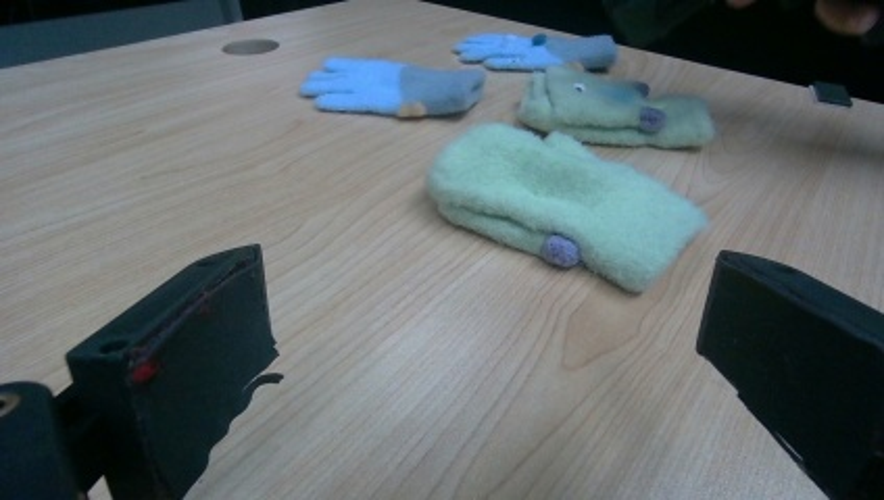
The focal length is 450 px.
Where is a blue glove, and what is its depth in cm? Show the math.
Position in the image: (518, 53)
Edges: (455, 52), (616, 52)
Size in pixels = 616 - 455 = 161 px
Real size ≈ 13.5 cm
Distance from the camera = focal length · real size / size in pixels = 450 · 13.5 / 161 = 37.7 cm
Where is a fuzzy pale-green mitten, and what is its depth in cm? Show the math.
Position in the image: (597, 109)
Edges: (524, 93), (713, 133)
Size in pixels = √((713 - 524)² + (133 - 93)²) = 193 px
Real size ≈ 11.5 cm
Distance from the camera = focal length · real size / size in pixels = 450 · 11.5 / 193 = 26.8 cm
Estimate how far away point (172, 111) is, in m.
0.30
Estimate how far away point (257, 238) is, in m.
0.20
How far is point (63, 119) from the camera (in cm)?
29.0
